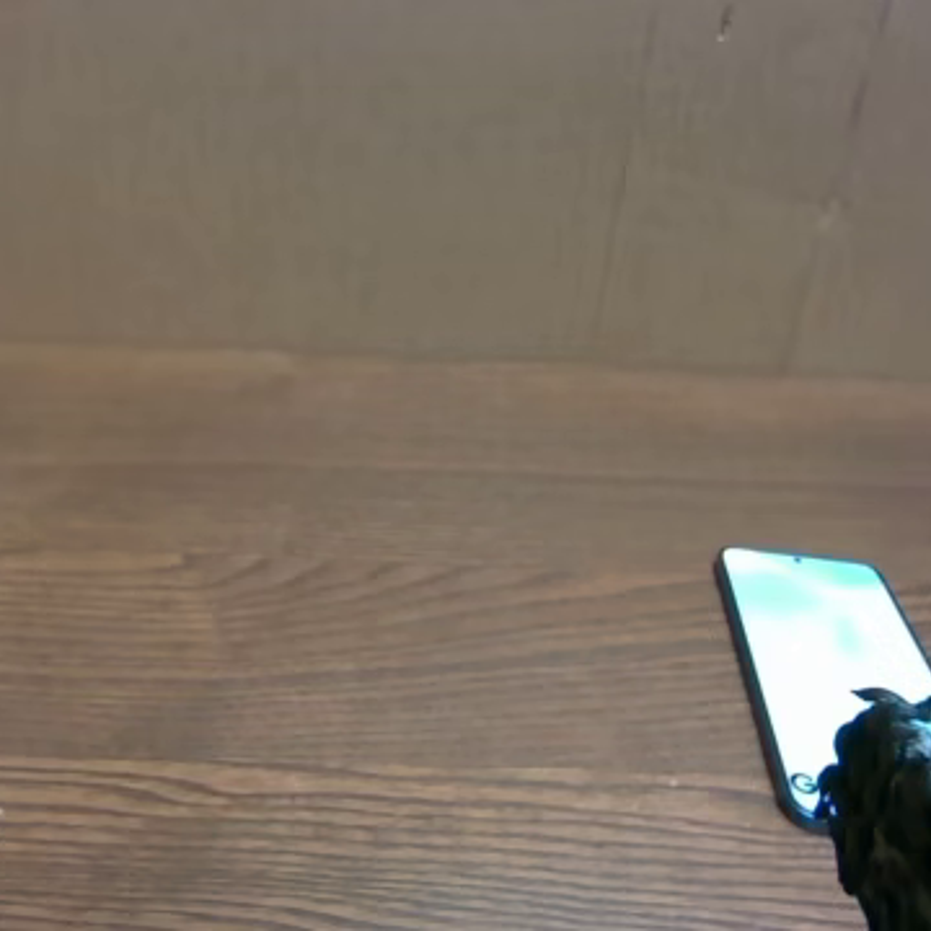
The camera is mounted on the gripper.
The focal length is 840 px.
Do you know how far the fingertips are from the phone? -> about 0.323 m
